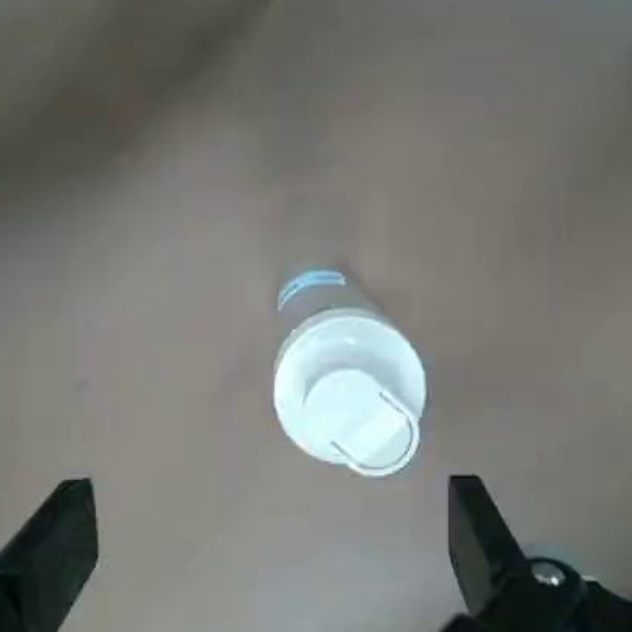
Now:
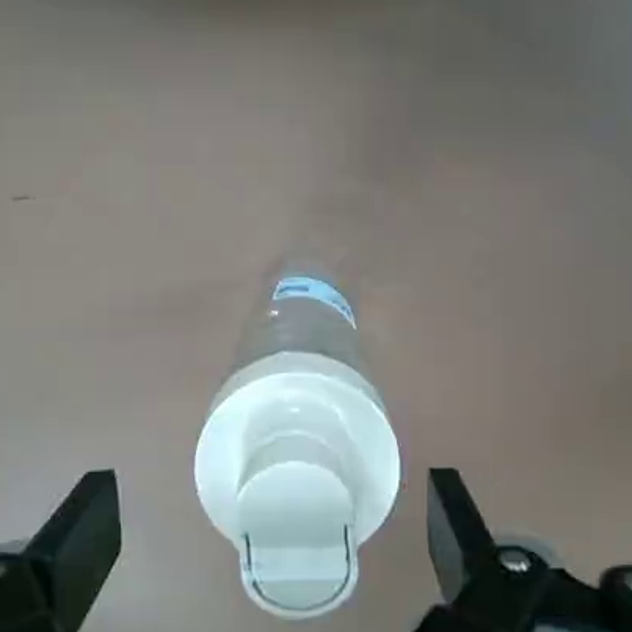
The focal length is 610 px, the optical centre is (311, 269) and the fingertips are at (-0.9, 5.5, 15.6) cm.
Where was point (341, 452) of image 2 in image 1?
[363, 360]
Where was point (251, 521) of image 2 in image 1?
[331, 429]
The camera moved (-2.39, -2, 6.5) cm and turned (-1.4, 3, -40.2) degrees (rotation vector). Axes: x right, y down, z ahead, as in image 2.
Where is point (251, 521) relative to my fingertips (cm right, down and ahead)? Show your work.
In image 1: (331, 429)
Lens distortion: small
With the camera's turn undone = (331, 429) rotated by (1.4, -3, 40.2) degrees = (199, 379)
Disparity in y = 379 − 521 = -142 px
Pixels from centre = 379 − 269 = 110 px
Depth = (focal length × move down − pixels from centre × move ahead) ÷ disparity = (610 × (-2) − 110 × 6.5) ÷ (-142) = (-1220 − 715) ÷ (-142) = -1935 ÷ (-142) = 13.6 cm
Right of the camera = (x − centre x) × depth ÷ focal length = (251 − 311) × 13.6 ÷ 610 = -1.3 cm
Down from the camera = (y − centre y) × depth ÷ focal length = (521 − 269) × 13.6 ÷ 610 = 5.6 cm
From the fingertips = (right, down, depth) − fingertips = (-1.3, 5.6, 13.6) − (-0.9, 5.5, 15.6) = (-0.4, 0.1, -2.0) cm
Would the fingertips close on that exact spot? yes
